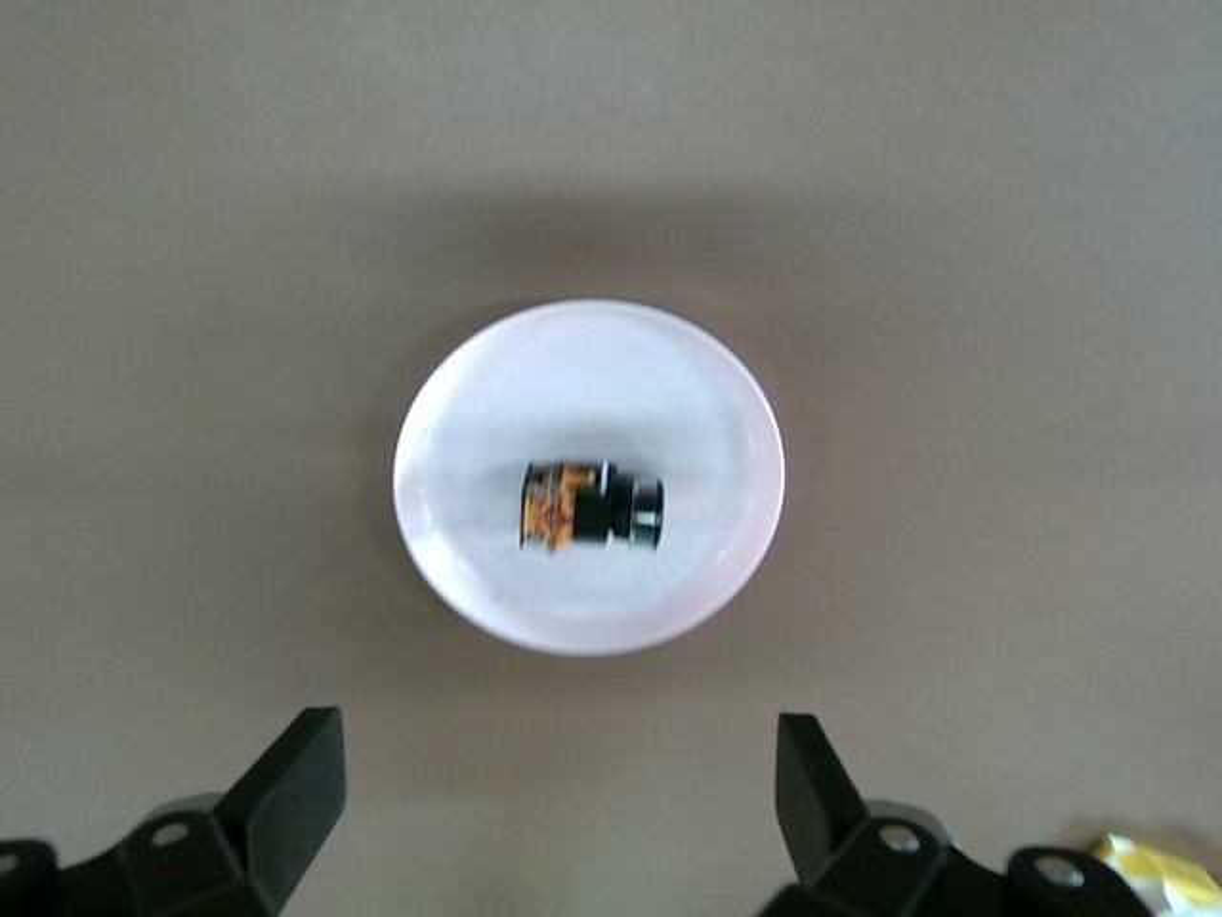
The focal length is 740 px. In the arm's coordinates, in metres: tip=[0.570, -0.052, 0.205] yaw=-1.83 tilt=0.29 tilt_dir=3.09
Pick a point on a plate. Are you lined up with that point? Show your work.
Plate: at (583, 381)
Where the gripper would land: (561, 421)
Offset right in the image ≈ 0.011 m
Offset up in the image ≈ 0.021 m
Image right, in the arm's axes = (cos(yaw), sin(yaw)) = (cos(-1.83), sin(-1.83)) = (-0.256, -0.967)
Image up, in the arm's axes = (-sin(yaw), cos(yaw)) = (0.967, -0.256)
Move = offset right × image right + offset up × image up = 0.011 × (-0.256, -0.967) + 0.021 × (0.967, -0.256) = (0.017, -0.016) m
Target = tip + move = (0.570, -0.052) + (0.017, -0.016) = (0.587, -0.068) m
Distance to move = √(0.017² + (-0.016)²) = 0.023 m
Lined up (within 0.02 m)? 0.023 ≥ 0.02, so no
